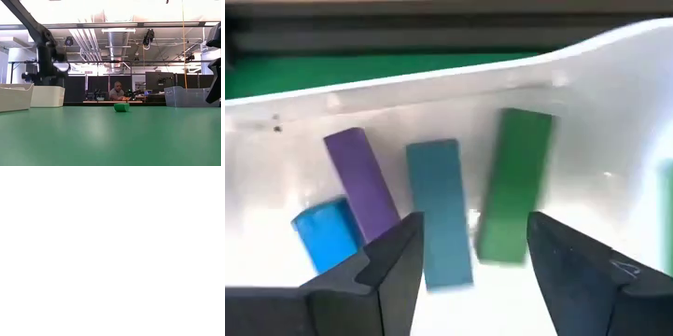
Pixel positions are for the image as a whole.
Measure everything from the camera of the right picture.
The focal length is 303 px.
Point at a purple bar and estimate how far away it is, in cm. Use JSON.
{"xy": [361, 183], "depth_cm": 13.3}
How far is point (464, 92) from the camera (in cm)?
14.6
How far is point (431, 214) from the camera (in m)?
0.146
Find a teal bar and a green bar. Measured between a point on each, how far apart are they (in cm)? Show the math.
Teal bar: pixel (439, 222), depth ≈ 14.7 cm
Green bar: pixel (513, 183), depth ≈ 14.9 cm
Offset across the image ≈ 4.0 cm
Depth offset = 14.9 - 14.7 = 0.2 cm
Distance = √(offset across the image² + depth offset²) = √(4.0² + 0.2²) = 4.0 cm
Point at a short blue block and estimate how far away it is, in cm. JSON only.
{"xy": [327, 235], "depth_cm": 14.4}
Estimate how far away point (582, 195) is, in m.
0.157
